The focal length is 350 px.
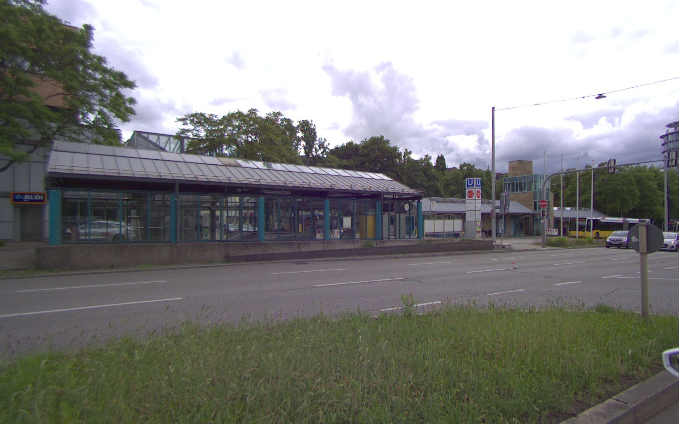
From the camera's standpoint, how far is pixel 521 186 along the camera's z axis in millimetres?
52992

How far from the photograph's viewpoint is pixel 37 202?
23634 millimetres

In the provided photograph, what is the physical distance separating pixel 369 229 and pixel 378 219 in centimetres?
77

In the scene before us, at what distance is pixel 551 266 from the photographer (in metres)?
12.9

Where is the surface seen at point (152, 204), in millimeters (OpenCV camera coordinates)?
(-8106, -432, 14926)

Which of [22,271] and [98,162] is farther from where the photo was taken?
[98,162]

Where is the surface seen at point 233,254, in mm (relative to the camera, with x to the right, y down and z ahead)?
(-4340, 1524, 13887)

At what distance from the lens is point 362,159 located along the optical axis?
59.2 m

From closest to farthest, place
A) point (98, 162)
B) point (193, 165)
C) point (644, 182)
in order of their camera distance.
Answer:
point (98, 162) → point (193, 165) → point (644, 182)

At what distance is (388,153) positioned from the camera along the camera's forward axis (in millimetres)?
57814

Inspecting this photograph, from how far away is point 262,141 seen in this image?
28977 millimetres

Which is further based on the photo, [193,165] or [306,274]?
[193,165]

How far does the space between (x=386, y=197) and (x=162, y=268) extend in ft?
50.1

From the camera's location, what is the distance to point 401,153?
64.7 m

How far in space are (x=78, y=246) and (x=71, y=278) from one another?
254 cm

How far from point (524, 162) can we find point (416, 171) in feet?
56.9

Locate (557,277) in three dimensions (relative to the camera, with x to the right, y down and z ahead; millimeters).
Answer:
(6133, 1722, 9928)

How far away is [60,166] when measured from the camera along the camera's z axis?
11.6m

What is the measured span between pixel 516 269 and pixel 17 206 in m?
29.3

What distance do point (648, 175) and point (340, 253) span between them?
301 feet

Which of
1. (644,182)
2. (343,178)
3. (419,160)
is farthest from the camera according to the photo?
(644,182)

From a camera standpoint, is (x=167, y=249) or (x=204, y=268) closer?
(x=204, y=268)

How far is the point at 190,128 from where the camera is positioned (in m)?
24.2
